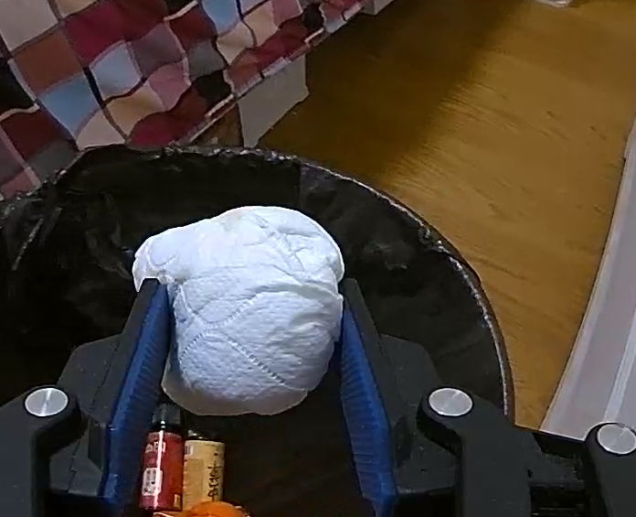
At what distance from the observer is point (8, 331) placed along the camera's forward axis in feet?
0.888

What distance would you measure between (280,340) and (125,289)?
224 millimetres

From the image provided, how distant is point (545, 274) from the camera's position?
92.3 cm

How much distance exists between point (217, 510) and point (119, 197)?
0.176 m

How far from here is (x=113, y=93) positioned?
59.0cm

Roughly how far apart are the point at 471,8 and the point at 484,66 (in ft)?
0.942

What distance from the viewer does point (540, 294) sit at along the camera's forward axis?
0.901 meters

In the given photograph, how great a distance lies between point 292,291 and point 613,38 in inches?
64.63

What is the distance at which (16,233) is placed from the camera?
0.259 m

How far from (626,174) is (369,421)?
3.640 feet

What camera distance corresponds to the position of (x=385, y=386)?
0.291ft

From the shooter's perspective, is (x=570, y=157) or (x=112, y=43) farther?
(x=570, y=157)

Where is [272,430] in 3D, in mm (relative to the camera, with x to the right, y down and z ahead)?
(-23, 95, 299)

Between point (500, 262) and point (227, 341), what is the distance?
0.905 metres

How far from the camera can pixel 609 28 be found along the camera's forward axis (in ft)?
4.595

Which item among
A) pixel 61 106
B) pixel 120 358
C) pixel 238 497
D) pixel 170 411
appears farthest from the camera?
pixel 61 106

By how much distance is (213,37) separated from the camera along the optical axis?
695 mm

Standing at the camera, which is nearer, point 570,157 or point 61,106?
point 61,106

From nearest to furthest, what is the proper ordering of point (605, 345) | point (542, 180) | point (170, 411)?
point (170, 411)
point (605, 345)
point (542, 180)

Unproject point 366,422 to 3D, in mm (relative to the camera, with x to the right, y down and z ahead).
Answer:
(8, 26, 85)

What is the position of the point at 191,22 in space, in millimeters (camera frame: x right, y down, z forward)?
(-156, -293, 648)

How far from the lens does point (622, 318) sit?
55.9cm

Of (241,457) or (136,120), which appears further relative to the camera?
(136,120)
